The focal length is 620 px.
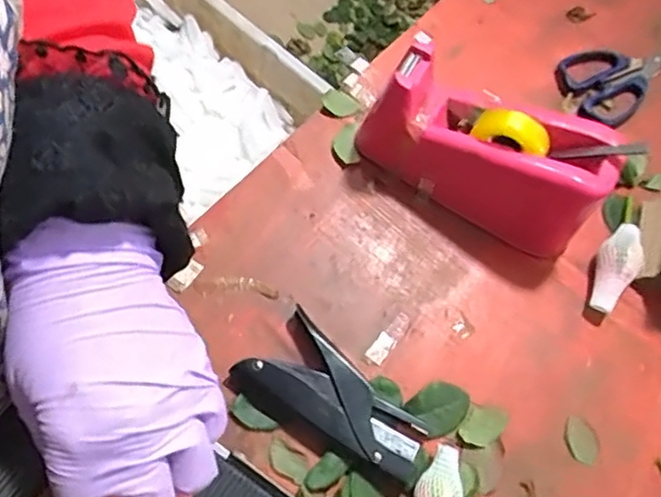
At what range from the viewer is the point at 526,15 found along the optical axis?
61.4 centimetres

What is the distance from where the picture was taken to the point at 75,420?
9.53 inches

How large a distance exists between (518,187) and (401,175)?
0.355ft

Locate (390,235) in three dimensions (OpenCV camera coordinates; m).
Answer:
(0.052, -0.011, 0.537)

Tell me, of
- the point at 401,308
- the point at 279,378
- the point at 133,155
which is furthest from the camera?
the point at 401,308

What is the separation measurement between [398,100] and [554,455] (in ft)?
0.995

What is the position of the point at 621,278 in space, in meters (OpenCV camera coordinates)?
(0.240, 0.024, 0.507)

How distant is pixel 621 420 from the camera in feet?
1.617

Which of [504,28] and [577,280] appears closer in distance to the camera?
[577,280]

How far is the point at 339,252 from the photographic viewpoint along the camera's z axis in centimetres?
52.9

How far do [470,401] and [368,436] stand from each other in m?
0.092

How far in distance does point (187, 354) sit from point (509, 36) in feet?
1.655

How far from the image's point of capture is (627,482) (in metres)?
0.474

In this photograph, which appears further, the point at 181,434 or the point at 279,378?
the point at 279,378

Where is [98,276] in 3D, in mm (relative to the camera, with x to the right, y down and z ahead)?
(-99, 12, 263)

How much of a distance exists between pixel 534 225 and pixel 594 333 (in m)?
0.105

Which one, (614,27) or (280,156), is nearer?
(280,156)

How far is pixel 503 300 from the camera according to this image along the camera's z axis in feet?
1.717

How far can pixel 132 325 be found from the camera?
0.265 m

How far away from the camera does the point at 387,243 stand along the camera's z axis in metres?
0.533

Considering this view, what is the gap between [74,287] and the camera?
0.846 ft

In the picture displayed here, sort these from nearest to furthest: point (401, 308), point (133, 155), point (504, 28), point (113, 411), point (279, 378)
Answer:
point (113, 411) < point (133, 155) < point (279, 378) < point (401, 308) < point (504, 28)

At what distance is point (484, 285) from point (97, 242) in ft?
1.162
